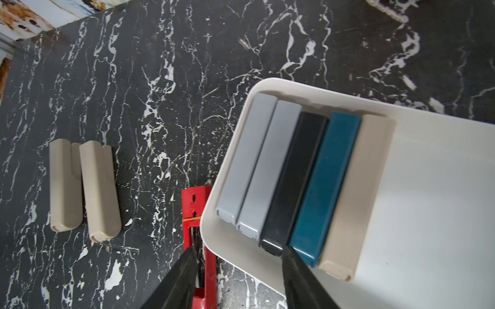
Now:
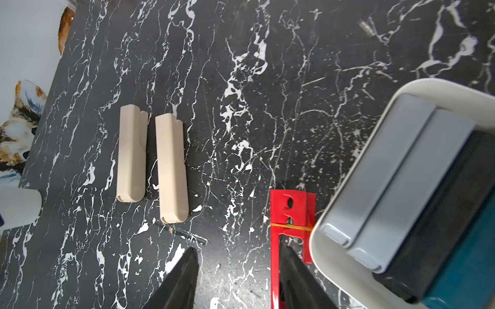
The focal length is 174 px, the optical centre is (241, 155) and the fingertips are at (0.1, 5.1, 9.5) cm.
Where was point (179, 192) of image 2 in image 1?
[106, 210]
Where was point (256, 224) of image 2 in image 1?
[177, 224]
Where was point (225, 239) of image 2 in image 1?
[153, 245]
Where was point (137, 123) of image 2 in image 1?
[67, 155]
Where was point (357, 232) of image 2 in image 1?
[238, 209]
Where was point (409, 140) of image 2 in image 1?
[263, 127]
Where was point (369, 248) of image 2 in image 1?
[247, 220]
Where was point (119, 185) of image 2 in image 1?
[52, 216]
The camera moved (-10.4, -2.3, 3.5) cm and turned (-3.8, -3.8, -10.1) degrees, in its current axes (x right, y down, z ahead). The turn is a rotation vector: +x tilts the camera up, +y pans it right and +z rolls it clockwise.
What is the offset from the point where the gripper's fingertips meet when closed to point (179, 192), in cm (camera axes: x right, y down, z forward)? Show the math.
Same point in image 1: (106, 210)
Lens distortion: small
With the camera's turn undone = (106, 210) rotated by (3.8, 3.8, 10.1) degrees = (119, 173)
Parallax in x = 119 - 179 = -60 px
Pixels from centre = 119 - 241 = -122 px
Depth = (focal length · move right - pixels from centre · move ahead) / parallax = (174 · (-10.4) - (-122) · 3.5) / (-60) = (-1809.6 - (-427)) / (-60) = -1382.6 / (-60) = 23.0 cm
Right of the camera ≈ -8.2 cm
Down from the camera ≈ 4.6 cm
From the fingertips = (right, down, depth) - fingertips = (-8.2, 4.6, 23.0) - (0.1, 5.1, 9.5) = (-8.3, -0.5, 13.5) cm
If I closed now, would that point be between the fingertips? no
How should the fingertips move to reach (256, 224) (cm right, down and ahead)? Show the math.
Same point in image 1: (177, 224)
Lens distortion: small
With the camera's turn undone = (177, 224) rotated by (3.8, 3.8, 10.1) degrees = (181, 199)
Parallax in x = 181 - 256 = -75 px
Pixels from centre = 181 - 241 = -60 px
Depth = (focal length · move right - pixels from centre · move ahead) / parallax = (174 · (-10.4) - (-60) · 3.5) / (-75) = (-1809.6 - (-210)) / (-75) = -1599.6 / (-75) = 21.3 cm
Right of the camera ≈ 1.8 cm
Down from the camera ≈ 7.9 cm
From the fingertips = (right, down, depth) - fingertips = (1.8, 7.9, 21.3) - (0.1, 5.1, 9.5) = (1.7, 2.8, 11.8) cm
If I closed now, would that point be between the fingertips? no
